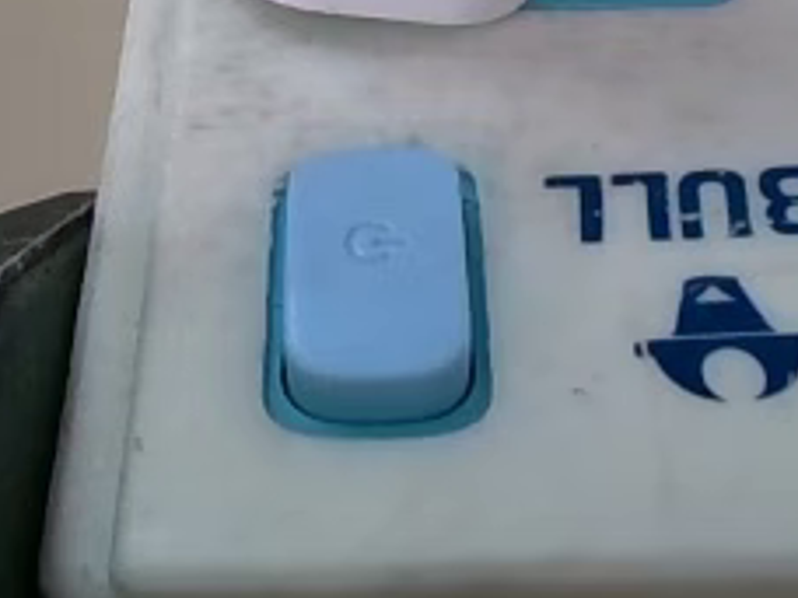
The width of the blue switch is 1.2 centimetres.
